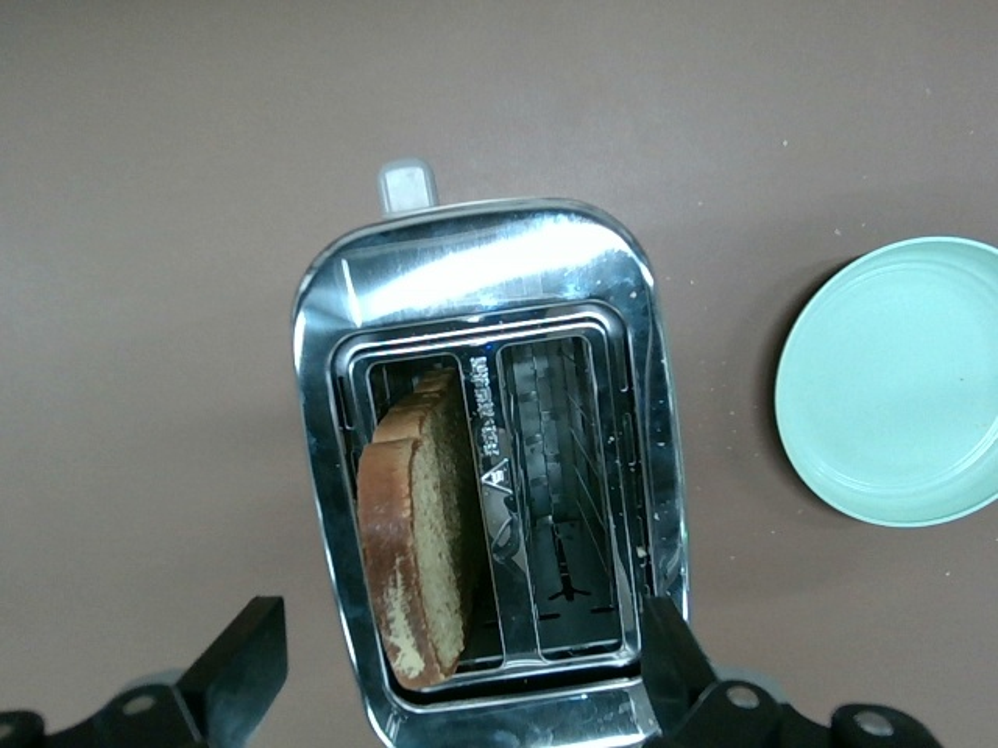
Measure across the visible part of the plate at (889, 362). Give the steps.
Actual size ≈ 19.4 cm
Edges: (886, 246), (886, 524)
Apparent size = 524 - 246 = 278 px
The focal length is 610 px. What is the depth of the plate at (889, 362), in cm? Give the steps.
Distance = focal length × actual size / apparent size = 610 × 19.4 / 278 = 42.6 cm
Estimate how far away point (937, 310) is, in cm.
41.5
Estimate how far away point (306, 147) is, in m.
0.401
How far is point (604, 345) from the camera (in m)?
0.239
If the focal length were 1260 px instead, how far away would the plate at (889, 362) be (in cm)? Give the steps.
Distance = focal length × actual size / apparent size = 1260 × 19.4 / 278 = 87.9 cm
